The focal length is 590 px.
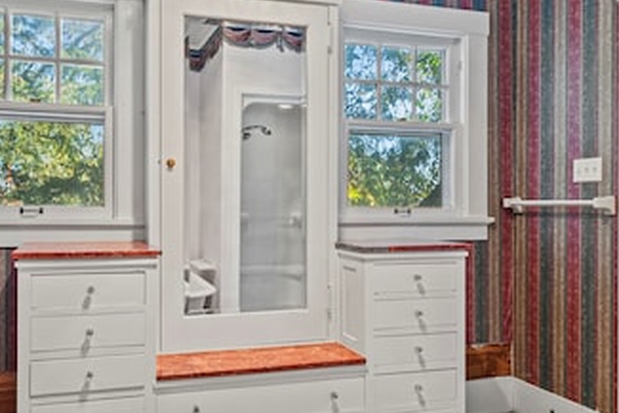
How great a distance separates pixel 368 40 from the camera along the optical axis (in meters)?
3.28

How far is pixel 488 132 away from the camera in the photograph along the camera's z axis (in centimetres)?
354

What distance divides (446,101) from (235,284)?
1652mm

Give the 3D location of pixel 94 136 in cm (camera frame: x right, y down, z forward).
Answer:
(-104, -34, 271)

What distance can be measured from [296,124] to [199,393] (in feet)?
4.32

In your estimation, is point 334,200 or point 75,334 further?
point 334,200

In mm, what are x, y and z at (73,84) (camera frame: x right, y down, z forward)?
(-1124, -578, 2671)

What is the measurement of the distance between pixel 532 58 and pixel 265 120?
1625 mm

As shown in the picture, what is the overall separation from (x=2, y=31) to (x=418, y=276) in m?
2.23

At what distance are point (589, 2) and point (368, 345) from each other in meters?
2.03

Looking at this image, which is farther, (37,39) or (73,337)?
(37,39)

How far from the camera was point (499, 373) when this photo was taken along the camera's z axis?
140 inches

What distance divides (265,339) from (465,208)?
1.42 meters

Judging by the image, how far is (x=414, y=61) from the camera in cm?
340

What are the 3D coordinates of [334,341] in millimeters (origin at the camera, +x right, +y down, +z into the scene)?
(108, 660, 2897)

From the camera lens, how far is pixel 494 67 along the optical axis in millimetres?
3558

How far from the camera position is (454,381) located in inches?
111

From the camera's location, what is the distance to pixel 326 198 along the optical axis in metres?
2.92

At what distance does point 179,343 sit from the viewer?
2.61m

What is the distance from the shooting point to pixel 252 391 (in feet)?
8.00
